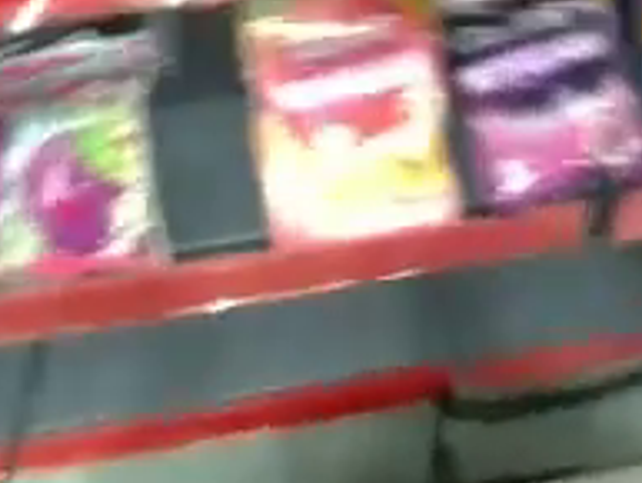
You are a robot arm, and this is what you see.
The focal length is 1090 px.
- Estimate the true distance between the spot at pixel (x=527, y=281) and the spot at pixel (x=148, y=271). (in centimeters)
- ~54.9 cm
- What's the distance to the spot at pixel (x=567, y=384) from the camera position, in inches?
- Somewhere near 45.1 in.
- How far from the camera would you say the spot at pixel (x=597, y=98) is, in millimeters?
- That's 708 mm.
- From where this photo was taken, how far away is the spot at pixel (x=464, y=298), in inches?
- Maybe 43.2 in.
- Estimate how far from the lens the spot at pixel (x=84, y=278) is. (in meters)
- Maybe 0.648 m.
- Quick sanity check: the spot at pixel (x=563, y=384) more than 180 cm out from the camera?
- no
